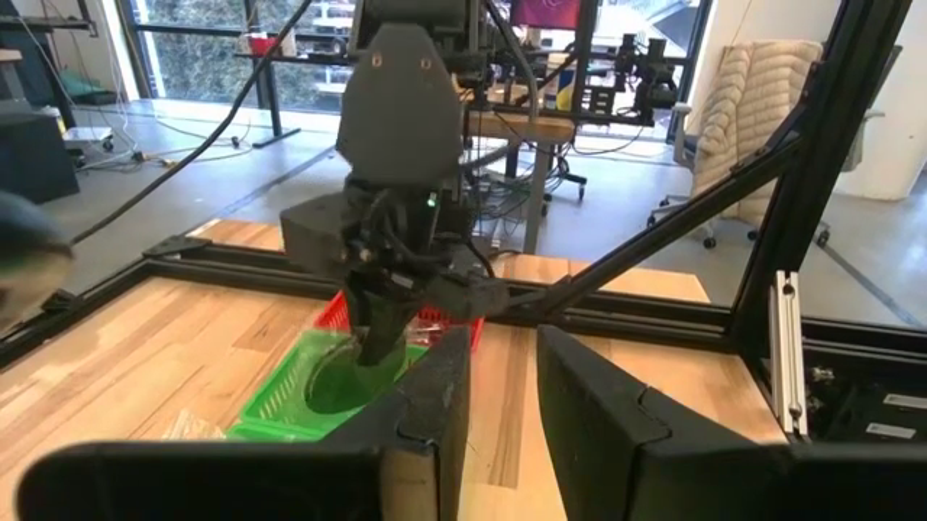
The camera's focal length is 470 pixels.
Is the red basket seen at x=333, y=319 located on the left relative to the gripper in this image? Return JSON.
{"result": true}
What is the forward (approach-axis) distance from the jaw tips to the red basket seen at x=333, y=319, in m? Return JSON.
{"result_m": 0.319}
